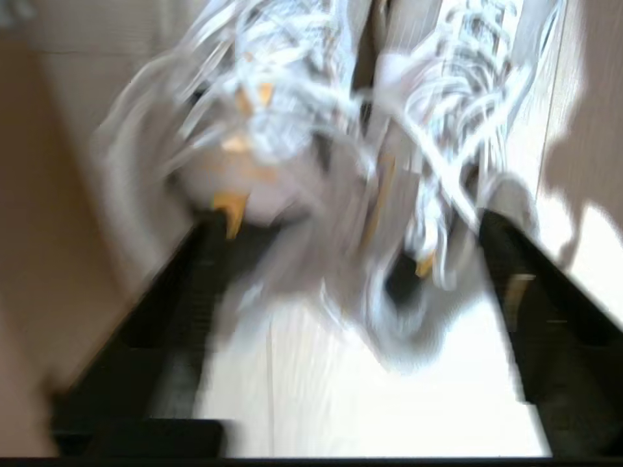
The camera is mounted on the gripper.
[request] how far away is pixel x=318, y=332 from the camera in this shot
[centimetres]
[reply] about 29.5 centimetres
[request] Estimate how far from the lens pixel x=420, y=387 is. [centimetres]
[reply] about 32.0 centimetres
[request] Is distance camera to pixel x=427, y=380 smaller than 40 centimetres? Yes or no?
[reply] yes
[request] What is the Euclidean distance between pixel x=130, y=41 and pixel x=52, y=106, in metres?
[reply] about 0.058 metres
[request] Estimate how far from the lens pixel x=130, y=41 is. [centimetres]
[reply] about 22.3 centimetres
